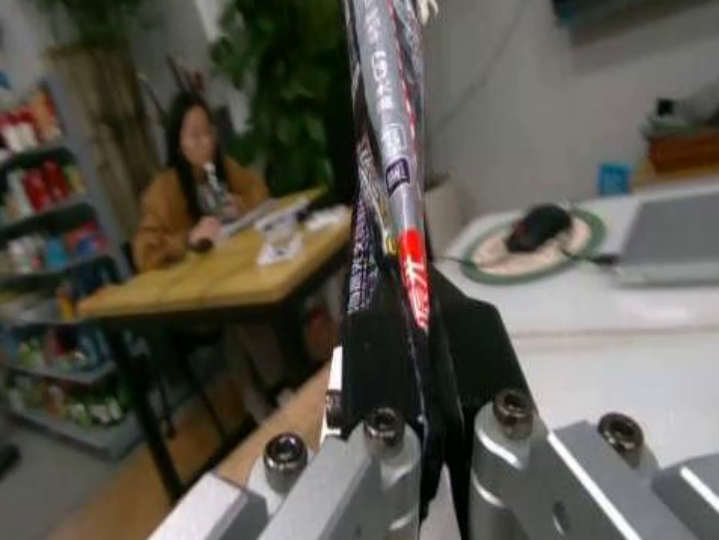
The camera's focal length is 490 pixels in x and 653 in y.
The depth of the spot at pixel <213, 314> is 4 ft.
The spot at pixel <77, 189> sits 8 ft from the camera.
From the look of it, the spot at pixel <131, 104> is 11 ft from the camera.
